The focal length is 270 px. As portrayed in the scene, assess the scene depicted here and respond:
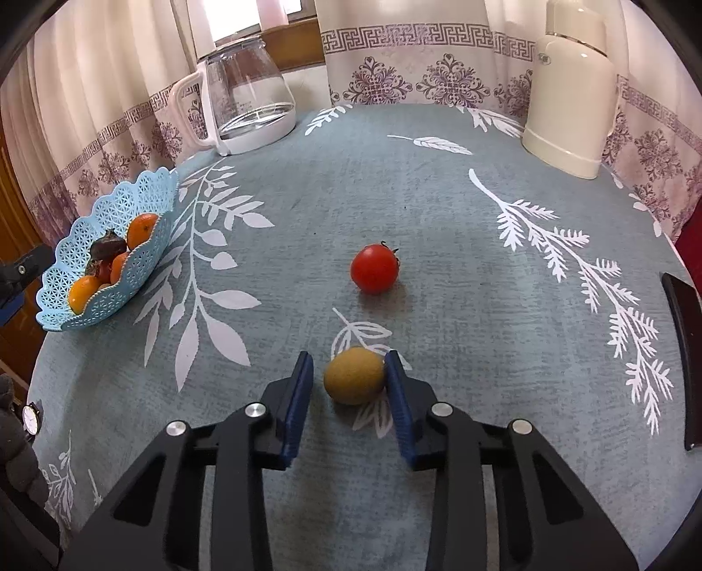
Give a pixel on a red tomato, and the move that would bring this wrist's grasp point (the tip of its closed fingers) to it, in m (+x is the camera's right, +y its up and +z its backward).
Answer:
(374, 268), offset (0.013, 0.048, -0.018)

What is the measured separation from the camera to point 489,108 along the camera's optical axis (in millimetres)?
391

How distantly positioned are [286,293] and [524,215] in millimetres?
196

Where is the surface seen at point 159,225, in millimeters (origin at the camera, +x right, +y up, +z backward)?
(-148, 50, -170)

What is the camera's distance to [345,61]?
0.38 m

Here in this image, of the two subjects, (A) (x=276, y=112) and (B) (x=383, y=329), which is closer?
(B) (x=383, y=329)

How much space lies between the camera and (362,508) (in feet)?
0.28

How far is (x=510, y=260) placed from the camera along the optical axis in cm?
15.9

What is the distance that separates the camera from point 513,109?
392mm

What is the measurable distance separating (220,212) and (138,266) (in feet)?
0.35

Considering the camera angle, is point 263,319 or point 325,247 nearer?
point 263,319

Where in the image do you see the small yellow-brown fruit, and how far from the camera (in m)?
(355,381), 0.109 m

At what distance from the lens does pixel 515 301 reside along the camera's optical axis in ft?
0.46

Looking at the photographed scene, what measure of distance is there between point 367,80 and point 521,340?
0.53 metres

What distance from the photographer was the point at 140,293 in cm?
19.3

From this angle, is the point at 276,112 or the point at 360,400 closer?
the point at 360,400

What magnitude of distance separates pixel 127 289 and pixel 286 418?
18.3 cm

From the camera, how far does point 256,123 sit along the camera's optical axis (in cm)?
35.9

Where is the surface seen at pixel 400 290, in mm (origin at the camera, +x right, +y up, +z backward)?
(31, -1, -158)

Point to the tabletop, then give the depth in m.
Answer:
[438,210], 0.199 m
